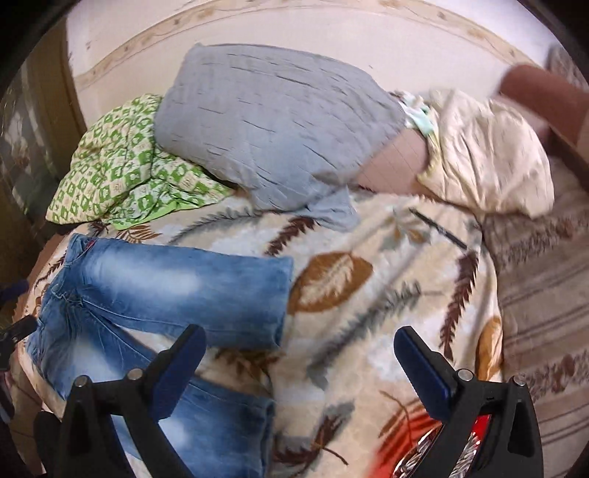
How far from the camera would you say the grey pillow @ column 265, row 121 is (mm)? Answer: 366 mm
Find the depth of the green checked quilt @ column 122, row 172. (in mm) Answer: 401 mm
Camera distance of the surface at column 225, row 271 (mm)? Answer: 345 mm
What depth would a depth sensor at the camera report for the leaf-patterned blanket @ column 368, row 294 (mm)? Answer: 331 mm
